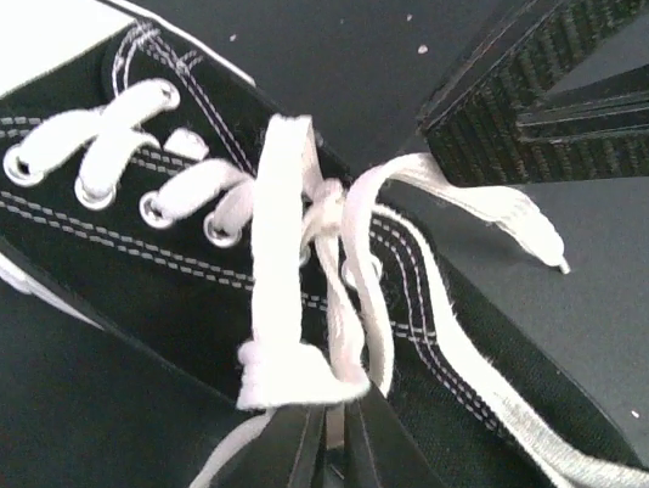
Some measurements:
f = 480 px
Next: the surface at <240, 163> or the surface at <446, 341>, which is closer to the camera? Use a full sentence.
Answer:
Of the surface at <240, 163> and the surface at <446, 341>, the shallower in depth is the surface at <446, 341>.
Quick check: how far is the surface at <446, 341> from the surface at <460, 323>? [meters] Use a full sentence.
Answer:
Between the surface at <446, 341> and the surface at <460, 323>, the distance is 0.008 m.
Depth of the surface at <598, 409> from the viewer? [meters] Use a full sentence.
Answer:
From the lens, the surface at <598, 409> is about 0.129 m away.
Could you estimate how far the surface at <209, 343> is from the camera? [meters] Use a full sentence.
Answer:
The range from the camera to the surface at <209, 343> is 0.117 m.
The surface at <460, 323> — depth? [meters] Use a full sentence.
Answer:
The surface at <460, 323> sits 0.122 m from the camera.
